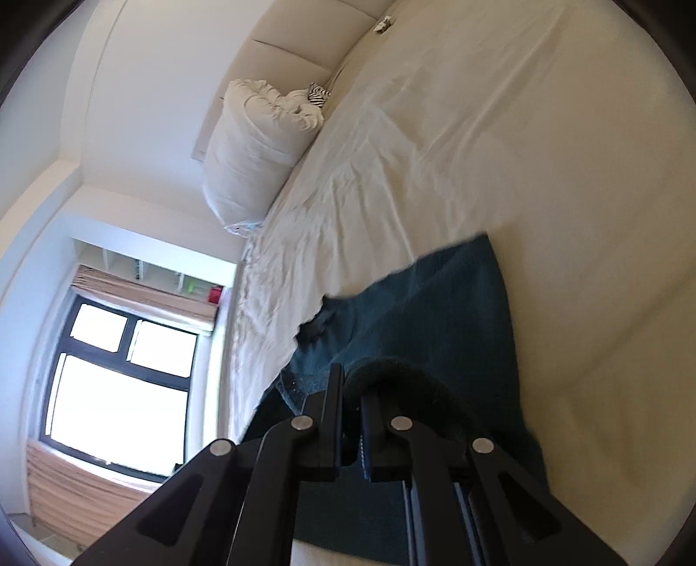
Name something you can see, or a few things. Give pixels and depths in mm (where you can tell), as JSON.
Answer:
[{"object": "wide sheet", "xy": [522, 131], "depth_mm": 178}, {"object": "rolled white duvet", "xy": [257, 148], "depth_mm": 941}, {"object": "window", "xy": [118, 392]}]

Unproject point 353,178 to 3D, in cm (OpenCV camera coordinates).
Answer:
(1.4, -23.5, 48.8)

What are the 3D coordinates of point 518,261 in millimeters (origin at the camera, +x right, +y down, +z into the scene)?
(130, -28, 171)

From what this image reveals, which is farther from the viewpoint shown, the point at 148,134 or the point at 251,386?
the point at 148,134

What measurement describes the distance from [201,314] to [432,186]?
264.5 centimetres

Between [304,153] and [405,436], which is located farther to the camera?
[304,153]

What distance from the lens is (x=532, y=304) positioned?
153mm

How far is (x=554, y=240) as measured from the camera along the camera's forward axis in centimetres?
14.6

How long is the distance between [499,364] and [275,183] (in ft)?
3.852

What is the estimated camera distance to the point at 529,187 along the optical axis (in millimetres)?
170

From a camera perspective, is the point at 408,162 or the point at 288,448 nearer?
the point at 288,448

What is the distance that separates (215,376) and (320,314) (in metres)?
1.673

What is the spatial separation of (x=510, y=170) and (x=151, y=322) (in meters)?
3.027

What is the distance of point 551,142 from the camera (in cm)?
15.0

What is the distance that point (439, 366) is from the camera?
19.2cm

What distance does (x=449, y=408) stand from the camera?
0.384 ft

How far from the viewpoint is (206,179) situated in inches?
43.58

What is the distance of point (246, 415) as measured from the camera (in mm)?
641
